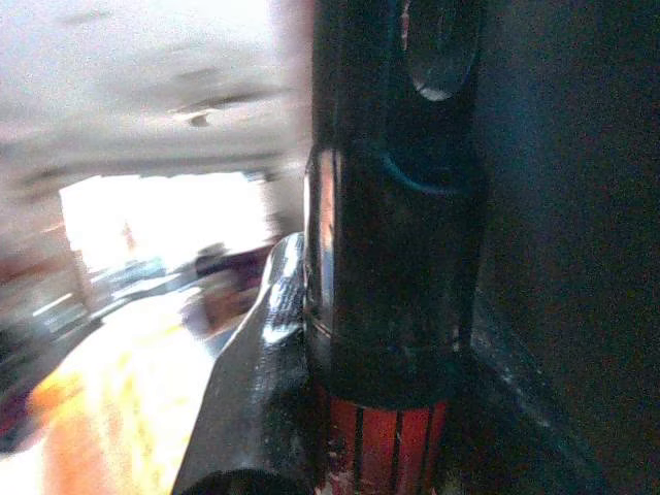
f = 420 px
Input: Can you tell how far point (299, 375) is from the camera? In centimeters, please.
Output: Maybe 6.0 cm.
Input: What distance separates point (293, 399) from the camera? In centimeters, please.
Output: Looks like 5.7 cm.
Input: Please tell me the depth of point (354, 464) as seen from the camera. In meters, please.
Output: Looks like 0.062 m.
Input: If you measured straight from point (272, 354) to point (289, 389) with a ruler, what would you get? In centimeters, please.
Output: ~0.6 cm
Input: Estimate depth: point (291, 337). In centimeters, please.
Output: Its depth is about 6.3 cm.
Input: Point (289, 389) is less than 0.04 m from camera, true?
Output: no
